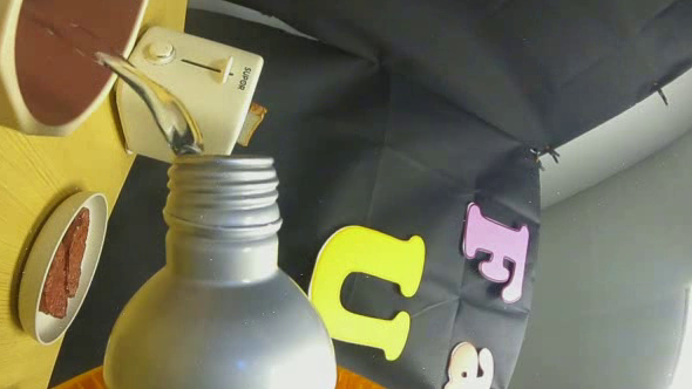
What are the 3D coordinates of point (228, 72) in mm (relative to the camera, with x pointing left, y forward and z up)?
(124, 400, 161)

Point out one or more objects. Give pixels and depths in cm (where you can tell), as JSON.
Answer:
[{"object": "small dish", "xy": [63, 267]}, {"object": "bottle", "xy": [217, 361], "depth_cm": 7.4}, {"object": "thin stream", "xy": [150, 97]}, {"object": "cup", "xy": [5, 9]}]

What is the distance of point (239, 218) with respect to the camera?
8.6 cm

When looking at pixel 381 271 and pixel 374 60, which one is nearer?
pixel 381 271

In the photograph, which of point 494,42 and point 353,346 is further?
point 494,42

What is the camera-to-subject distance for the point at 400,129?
3.386ft

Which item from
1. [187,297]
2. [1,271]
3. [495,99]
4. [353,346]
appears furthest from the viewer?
[495,99]

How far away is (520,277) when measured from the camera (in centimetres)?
117.9

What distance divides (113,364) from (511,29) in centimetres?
116.4

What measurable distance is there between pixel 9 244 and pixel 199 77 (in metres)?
0.287

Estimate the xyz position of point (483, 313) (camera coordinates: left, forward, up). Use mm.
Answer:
(-427, 1030, -374)

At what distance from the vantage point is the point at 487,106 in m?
1.191

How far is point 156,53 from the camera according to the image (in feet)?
1.196

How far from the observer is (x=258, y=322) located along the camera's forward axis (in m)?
0.083

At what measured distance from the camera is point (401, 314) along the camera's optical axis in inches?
33.57

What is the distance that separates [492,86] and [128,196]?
1076 millimetres

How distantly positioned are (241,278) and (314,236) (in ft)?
2.321

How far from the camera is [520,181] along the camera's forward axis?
131.2cm
